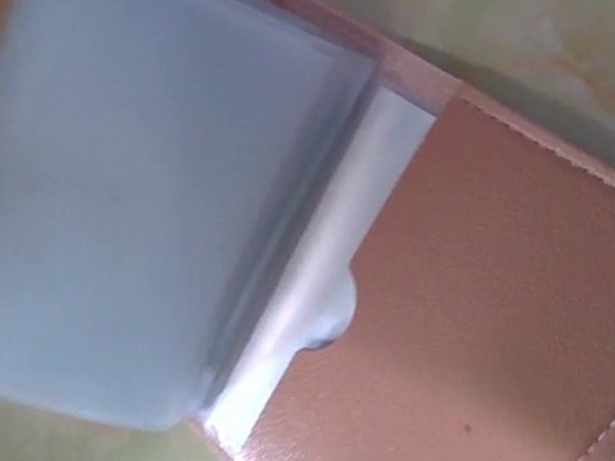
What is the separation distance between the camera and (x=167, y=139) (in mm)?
123

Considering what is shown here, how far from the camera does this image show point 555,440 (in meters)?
0.12

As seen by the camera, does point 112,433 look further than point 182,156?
Yes

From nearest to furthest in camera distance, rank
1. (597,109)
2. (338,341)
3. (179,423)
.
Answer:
(597,109) → (338,341) → (179,423)

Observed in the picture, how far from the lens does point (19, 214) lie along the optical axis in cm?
12.2

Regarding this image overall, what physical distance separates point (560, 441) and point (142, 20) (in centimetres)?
10.7

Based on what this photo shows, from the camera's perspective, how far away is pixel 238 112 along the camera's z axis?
0.410 feet

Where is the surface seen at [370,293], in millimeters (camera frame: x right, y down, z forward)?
(13, 13, 138)

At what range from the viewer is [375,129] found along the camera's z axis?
134 mm

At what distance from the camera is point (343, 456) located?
0.14 m

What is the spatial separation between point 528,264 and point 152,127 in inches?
2.93

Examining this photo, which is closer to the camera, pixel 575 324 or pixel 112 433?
pixel 575 324

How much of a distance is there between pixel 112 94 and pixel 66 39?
1.2cm

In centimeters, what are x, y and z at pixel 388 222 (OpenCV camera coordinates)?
(1.7, -0.2, 13.4)

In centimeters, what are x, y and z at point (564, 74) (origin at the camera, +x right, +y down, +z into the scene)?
(4.6, -2.8, 11.7)

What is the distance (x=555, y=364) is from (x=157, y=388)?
0.09 m

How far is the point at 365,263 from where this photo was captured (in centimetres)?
13.8

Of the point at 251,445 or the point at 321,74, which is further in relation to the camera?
the point at 251,445

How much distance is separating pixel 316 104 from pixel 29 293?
6.9 centimetres

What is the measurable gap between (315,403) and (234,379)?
0.071ft

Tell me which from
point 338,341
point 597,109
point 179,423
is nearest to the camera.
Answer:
point 597,109

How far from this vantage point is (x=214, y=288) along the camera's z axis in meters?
0.14

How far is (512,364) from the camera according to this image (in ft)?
0.41
